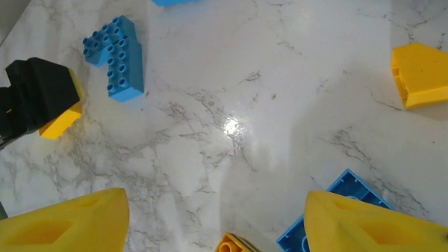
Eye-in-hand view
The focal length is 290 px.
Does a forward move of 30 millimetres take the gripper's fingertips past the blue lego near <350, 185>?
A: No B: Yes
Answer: A
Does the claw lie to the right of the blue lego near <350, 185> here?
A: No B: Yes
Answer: A
